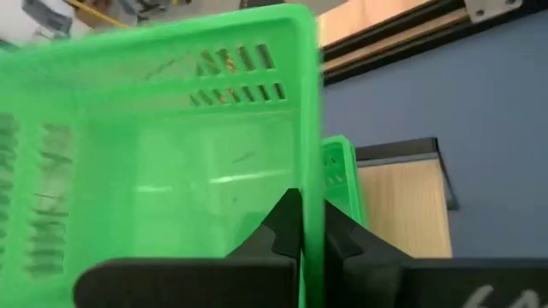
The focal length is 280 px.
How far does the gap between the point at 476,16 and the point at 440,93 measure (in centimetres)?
10.5

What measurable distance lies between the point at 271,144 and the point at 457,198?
25.2cm

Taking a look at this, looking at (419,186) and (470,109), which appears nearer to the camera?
(419,186)

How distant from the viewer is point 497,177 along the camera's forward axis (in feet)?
0.963

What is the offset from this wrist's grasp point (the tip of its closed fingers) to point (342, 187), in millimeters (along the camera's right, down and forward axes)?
(31, 0, 61)

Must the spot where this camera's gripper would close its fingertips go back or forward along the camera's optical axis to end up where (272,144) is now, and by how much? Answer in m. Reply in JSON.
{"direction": "forward", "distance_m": 0.064}

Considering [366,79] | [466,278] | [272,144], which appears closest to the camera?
[466,278]

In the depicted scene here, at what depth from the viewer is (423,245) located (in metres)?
0.183

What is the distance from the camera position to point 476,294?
36 mm

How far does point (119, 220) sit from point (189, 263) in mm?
190

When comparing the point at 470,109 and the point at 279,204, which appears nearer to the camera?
the point at 279,204

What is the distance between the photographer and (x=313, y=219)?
7.8 centimetres

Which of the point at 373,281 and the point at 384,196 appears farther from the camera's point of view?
the point at 384,196

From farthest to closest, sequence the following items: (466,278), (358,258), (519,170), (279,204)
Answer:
(519,170) > (279,204) > (358,258) > (466,278)

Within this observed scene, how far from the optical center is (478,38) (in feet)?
1.171

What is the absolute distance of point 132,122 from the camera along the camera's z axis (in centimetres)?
20.1

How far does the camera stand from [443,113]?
1.145ft

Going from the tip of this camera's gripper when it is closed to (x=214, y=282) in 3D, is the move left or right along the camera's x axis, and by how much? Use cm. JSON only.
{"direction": "left", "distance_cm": 1.8}

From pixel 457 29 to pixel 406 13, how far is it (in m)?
0.084

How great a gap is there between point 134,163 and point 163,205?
3.9 centimetres

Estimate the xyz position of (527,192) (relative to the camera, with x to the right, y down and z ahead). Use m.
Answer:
(0.252, 0.036, 0.275)

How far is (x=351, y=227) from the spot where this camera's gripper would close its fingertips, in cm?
3.8

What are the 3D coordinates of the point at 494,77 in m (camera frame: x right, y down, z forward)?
(0.262, -0.095, 0.329)

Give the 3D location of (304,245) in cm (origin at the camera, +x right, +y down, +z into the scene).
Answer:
(0.8, 2.5, 7.8)

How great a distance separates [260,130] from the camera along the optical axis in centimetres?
17.8

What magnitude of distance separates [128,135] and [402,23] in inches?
16.15

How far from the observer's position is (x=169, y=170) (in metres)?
0.192
